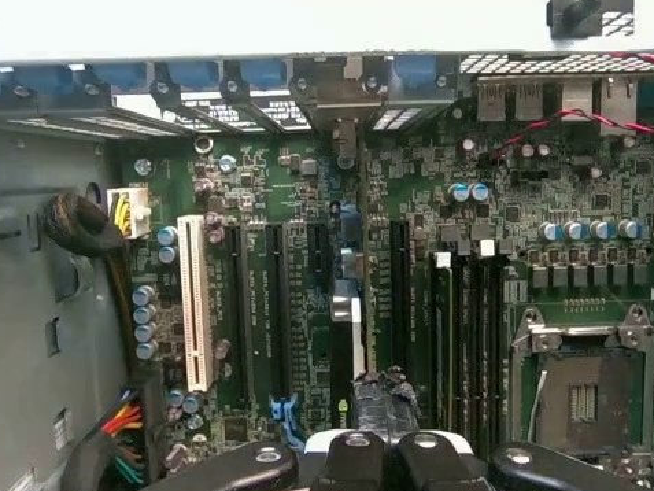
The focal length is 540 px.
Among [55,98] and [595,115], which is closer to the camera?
[55,98]

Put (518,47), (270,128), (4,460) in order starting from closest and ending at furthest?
1. (518,47)
2. (4,460)
3. (270,128)

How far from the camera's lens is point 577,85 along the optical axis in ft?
0.76

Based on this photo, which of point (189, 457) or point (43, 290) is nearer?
point (43, 290)

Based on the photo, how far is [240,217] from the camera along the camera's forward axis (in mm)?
273

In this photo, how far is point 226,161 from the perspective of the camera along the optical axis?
10.53 inches

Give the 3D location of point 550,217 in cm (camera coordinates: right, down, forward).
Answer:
(11.3, -1.4, 26.7)

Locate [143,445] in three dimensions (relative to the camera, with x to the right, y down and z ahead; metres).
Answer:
(-0.087, 0.095, 0.263)

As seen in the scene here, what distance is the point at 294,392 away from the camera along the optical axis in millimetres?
282

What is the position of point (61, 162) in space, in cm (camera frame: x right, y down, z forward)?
(-11.0, -3.5, 22.8)

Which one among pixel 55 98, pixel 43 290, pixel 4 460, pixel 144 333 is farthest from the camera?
pixel 144 333

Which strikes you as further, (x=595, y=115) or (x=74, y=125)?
(x=595, y=115)

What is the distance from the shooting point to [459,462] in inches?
4.04

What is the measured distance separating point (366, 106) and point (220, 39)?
2.18 inches

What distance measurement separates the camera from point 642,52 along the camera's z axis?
0.12m

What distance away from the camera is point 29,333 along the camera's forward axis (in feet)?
0.67

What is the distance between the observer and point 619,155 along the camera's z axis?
10.32 inches

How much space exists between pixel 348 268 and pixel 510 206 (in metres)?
0.10

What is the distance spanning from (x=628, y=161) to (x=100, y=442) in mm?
278

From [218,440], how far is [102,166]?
15.1 cm

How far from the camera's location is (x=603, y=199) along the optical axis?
26.4cm

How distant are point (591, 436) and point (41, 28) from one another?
11.72 inches

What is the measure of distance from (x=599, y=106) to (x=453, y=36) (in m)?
0.15
